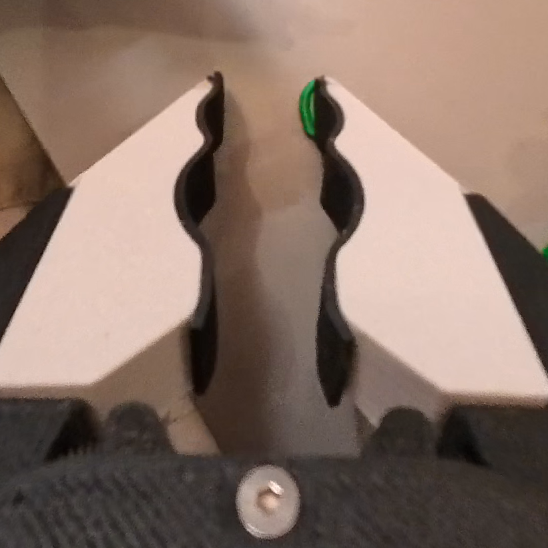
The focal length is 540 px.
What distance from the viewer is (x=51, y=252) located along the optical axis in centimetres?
8.3

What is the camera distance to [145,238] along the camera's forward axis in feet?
0.28

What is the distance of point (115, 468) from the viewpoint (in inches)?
2.32

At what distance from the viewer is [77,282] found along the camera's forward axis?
3.11 inches

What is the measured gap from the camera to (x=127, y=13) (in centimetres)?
15.2

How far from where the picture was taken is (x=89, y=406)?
69 mm

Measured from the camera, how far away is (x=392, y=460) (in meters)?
0.06
